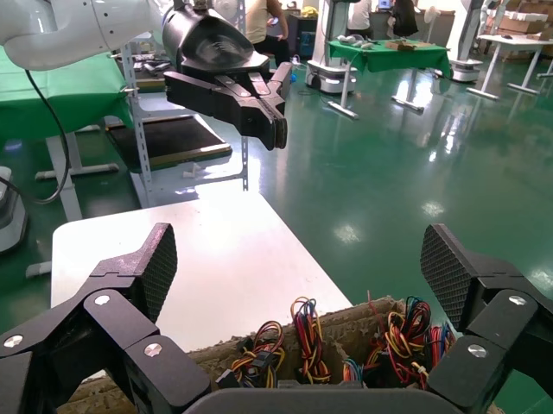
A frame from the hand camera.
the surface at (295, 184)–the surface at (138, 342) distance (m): 2.3
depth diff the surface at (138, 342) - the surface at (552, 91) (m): -3.9
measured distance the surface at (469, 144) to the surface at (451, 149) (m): 0.2
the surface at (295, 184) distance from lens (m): 2.3
